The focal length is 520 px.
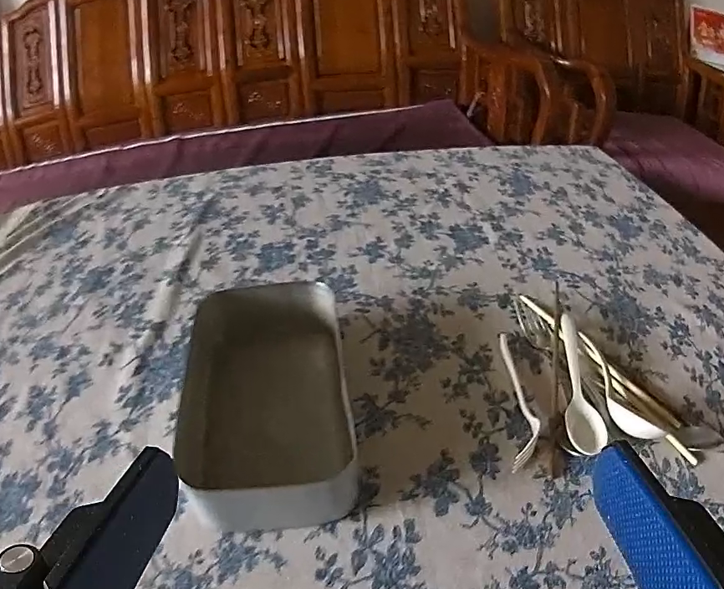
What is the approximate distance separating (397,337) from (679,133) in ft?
4.23

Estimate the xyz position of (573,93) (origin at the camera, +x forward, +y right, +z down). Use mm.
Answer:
(1030, 474, -458)

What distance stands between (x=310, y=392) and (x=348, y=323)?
0.311ft

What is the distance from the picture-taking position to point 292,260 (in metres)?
0.58

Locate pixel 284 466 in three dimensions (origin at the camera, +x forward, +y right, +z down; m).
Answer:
(0.361, -0.058, 0.126)

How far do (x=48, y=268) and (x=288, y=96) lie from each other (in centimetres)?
93.4

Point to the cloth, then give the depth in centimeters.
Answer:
(428,571), 29.0 centimeters

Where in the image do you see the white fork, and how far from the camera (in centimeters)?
[520,395], 39.5 centimeters

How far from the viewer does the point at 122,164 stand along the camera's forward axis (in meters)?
1.18

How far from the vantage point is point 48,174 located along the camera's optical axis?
1193mm

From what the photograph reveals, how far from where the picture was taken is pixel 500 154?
32.28 inches

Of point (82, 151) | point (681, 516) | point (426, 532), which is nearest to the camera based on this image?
point (681, 516)

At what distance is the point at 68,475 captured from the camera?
1.146ft

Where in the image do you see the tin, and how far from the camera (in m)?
(265, 404), 0.408 m

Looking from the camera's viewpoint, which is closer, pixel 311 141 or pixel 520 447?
pixel 520 447

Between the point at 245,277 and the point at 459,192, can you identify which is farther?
the point at 459,192

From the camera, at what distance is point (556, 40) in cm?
134.7

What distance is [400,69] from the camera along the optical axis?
134.4cm

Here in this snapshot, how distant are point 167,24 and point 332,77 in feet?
1.64

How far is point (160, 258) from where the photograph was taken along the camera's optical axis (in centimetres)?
59.8
